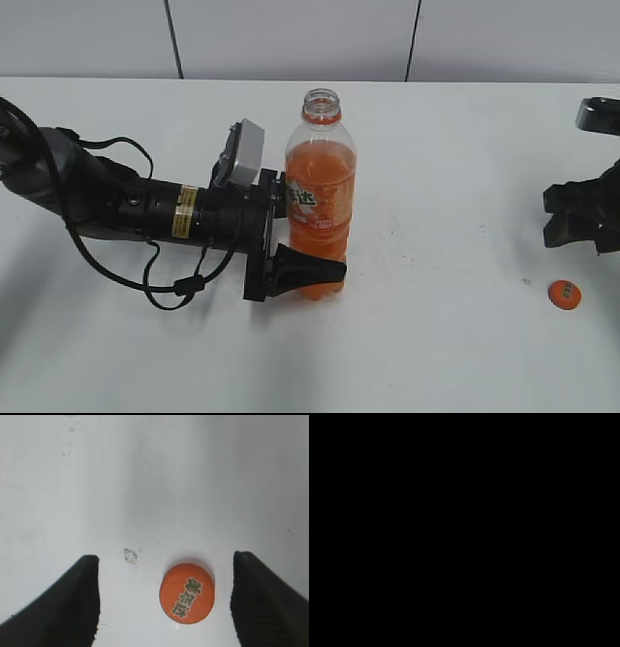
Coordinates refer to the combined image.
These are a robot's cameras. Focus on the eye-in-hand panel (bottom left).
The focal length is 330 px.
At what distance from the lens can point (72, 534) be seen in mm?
185

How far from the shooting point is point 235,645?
182 millimetres

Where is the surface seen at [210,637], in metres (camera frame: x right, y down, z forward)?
(0.031, 0.058, 0.183)

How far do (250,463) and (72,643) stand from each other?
0.385 feet

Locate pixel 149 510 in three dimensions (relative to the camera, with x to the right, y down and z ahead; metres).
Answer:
(-0.003, -0.011, 0.175)

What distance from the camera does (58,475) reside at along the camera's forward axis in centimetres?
17.9

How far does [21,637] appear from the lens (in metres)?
0.073

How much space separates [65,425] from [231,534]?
0.104m

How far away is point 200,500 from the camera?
6.67 inches

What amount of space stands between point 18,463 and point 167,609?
111 mm

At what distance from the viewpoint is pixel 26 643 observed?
7.1cm

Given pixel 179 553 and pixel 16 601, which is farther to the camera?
pixel 16 601

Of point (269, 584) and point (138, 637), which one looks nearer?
point (269, 584)

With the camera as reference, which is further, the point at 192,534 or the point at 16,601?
the point at 16,601

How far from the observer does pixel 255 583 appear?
9.4 centimetres

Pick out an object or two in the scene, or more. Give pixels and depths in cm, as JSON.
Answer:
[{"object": "cap", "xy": [187, 593], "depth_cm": 16.7}]

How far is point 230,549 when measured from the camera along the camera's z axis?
0.564ft
